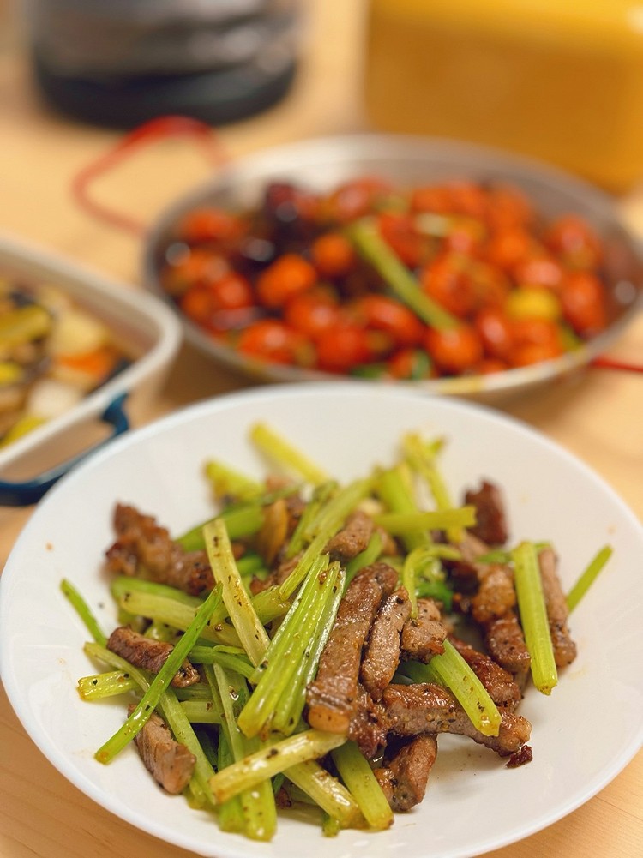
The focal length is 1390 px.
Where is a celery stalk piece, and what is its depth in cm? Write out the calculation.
Pixel: (159, 682)
Opposite edges: (105, 761), (219, 591)
Apparent span = √((219 - 105)² + (761 - 591)²) = 205 px
Real span ≈ 6.4 cm
Distance from the camera = focal length × real span / apparent span = 1390 × 6.4 / 205 = 43.4 cm
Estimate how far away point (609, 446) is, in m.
0.625
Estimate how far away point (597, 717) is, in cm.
43.2
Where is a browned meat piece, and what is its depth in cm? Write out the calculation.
Pixel: (348, 651)
Opposite edges: (320, 729), (377, 563)
Apparent span = √((377 - 320)² + (729 - 563)²) = 176 px
Real span ≈ 5.4 cm
Distance from the camera = focal length × real span / apparent span = 1390 × 5.4 / 176 = 42.6 cm
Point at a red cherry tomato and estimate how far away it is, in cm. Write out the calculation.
Pixel: (275, 343)
Opposite edges: (239, 334), (313, 353)
Apparent span = √((313 - 239)² + (353 - 334)²) = 76 px
Real span ≈ 3.4 cm
Distance from the camera = focal length × real span / apparent span = 1390 × 3.4 / 76 = 62.2 cm
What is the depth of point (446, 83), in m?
0.810
